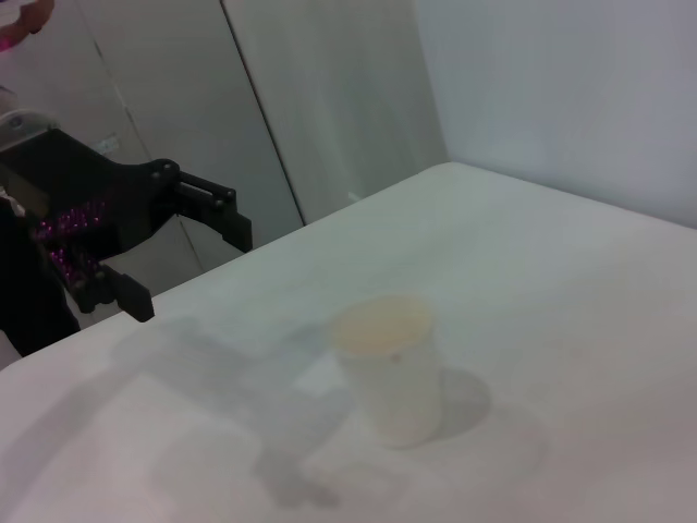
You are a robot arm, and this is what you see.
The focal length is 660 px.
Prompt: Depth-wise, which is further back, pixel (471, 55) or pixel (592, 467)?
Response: pixel (471, 55)

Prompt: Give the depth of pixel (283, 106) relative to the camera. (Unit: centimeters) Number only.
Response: 156.2

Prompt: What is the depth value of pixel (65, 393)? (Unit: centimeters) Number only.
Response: 62.1

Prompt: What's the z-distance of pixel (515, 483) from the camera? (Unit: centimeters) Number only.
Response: 39.3

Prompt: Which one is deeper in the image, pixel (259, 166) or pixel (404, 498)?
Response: pixel (259, 166)

